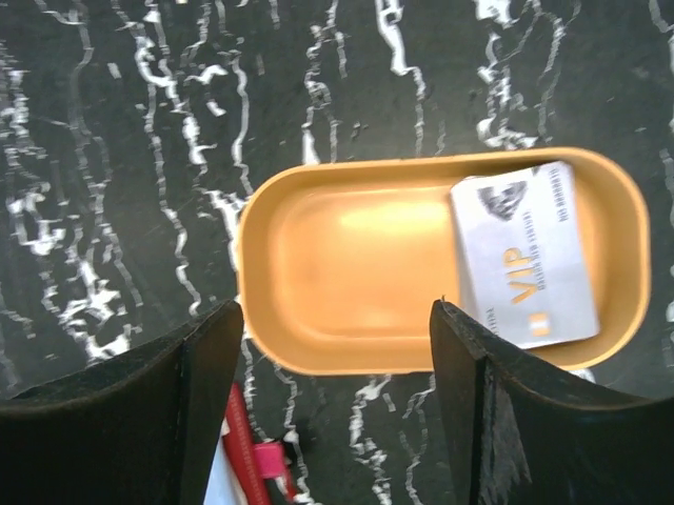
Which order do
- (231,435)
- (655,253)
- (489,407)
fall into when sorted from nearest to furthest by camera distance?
(489,407) → (655,253) → (231,435)

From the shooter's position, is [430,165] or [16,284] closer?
[430,165]

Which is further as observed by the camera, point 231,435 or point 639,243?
point 231,435

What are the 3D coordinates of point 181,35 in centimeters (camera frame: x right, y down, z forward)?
(-9.1, -12.8, 27.3)

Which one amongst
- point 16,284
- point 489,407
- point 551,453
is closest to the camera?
point 551,453

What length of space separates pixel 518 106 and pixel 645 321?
0.439 feet

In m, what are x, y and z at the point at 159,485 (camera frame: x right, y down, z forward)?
(-0.034, 0.045, 0.089)

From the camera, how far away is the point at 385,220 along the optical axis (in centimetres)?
25.3

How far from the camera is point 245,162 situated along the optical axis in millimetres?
270

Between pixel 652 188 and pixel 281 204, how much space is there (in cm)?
19.8

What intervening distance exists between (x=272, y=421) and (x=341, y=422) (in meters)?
0.043

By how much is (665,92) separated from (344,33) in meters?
0.172

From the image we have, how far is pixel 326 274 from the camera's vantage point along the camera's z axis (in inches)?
10.24

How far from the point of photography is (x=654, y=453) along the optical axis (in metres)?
0.044

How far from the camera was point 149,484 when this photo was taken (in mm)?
84

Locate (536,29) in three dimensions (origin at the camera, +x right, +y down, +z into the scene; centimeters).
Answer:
(10.6, -11.8, 23.8)

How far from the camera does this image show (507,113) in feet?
0.795

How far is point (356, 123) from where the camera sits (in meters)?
0.257

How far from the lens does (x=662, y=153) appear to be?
0.753 feet

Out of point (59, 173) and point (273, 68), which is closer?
point (273, 68)

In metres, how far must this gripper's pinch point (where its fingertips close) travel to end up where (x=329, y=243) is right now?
0.112

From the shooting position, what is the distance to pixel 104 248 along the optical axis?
289 millimetres

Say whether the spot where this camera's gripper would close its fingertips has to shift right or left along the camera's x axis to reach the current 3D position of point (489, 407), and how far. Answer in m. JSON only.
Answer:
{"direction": "right", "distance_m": 0.031}

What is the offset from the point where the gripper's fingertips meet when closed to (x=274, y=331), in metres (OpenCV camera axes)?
(-0.032, 0.023, 0.095)

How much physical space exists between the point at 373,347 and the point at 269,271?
72mm

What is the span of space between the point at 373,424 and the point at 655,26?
0.862 ft

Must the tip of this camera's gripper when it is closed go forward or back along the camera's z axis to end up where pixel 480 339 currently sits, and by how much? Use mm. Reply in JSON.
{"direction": "back", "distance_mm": 46}
